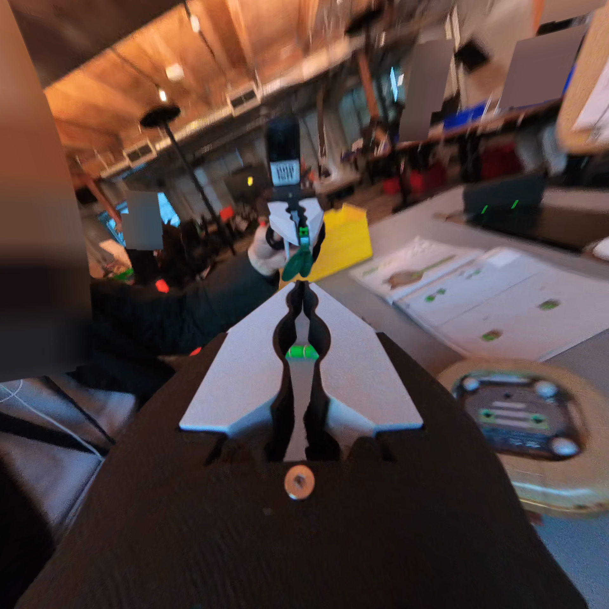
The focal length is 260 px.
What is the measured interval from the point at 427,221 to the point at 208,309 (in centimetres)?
56.7

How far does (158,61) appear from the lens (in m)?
4.150

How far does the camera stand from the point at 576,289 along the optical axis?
28.7cm

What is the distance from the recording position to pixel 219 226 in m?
3.038

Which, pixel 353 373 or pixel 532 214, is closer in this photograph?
pixel 353 373

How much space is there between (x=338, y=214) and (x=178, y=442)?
2.482 ft

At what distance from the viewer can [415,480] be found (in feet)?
0.165

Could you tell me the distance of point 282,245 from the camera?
1.122 feet

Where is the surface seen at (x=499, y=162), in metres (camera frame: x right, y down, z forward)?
(2.161, -1.575, 2.829)

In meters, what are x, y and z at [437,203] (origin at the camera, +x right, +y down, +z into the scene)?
(0.386, -0.294, 0.743)

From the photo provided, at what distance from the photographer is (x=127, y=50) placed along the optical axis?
3686 mm

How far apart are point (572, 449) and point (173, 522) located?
18.9cm

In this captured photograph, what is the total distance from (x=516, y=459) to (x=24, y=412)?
1.547 ft

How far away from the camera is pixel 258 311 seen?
10.6 centimetres

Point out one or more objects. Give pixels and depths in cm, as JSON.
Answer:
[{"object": "leaves", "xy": [297, 264], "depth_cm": 25.8}]

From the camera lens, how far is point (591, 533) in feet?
0.466

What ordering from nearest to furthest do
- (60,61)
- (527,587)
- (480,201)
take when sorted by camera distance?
1. (527,587)
2. (480,201)
3. (60,61)

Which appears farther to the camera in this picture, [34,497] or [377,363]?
[34,497]
